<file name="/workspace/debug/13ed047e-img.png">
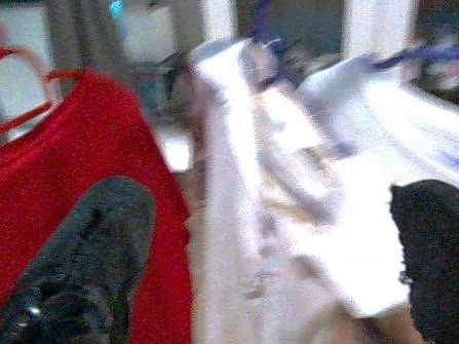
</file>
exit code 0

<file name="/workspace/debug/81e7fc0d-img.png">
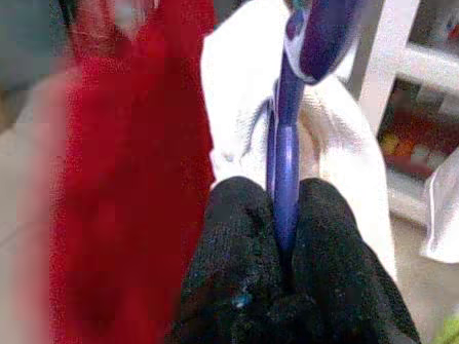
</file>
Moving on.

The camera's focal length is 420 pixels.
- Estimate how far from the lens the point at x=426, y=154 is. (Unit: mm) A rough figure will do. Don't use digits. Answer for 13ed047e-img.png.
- Three hundred thirteen millimetres
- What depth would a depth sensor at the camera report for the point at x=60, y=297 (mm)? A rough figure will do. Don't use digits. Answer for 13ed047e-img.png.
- Sixty-three millimetres
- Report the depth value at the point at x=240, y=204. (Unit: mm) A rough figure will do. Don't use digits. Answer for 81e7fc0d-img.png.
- Seventy-seven millimetres
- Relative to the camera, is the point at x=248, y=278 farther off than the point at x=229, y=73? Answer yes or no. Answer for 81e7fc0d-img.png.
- No
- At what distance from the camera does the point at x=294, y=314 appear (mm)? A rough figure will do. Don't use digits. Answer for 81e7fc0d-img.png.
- Sixty-one millimetres
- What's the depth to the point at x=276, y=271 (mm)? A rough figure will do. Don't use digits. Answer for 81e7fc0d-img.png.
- Sixty-six millimetres
